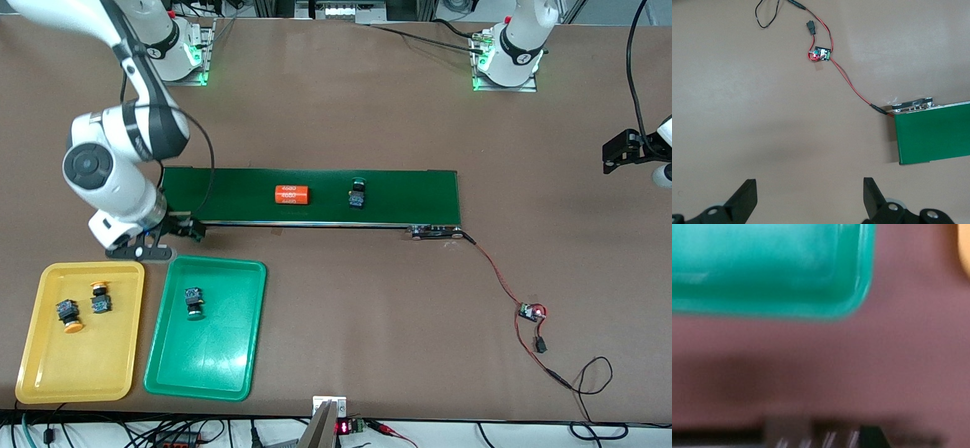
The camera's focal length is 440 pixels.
How far is the green tray near <682, 293> located from point <713, 233> (centimeters)? -> Approx. 4.9 cm
How far back from the lens is the green tray near <682, 293> (centimeters)? -> Approx. 29.2 cm
is the camera less than 60 cm away from point <822, 298>
Reply YES or NO. -> YES
Is point <901, 372> less than 60 cm out from the lens? Reply YES or NO. -> YES
What is the true 3D distance from point <822, 298> to point <769, 433> (centimeters)? -> Approx. 10.2 cm
distance from point <967, 438> to point <901, 372> (centimeters)? -> Approx. 7.6 cm
Give me the depth of point <792, 389>. (in centimeters) -> Approx. 33.6 cm
Depth comparison between point <769, 433> and point <967, 438>: which is farther? -> Point <967, 438>
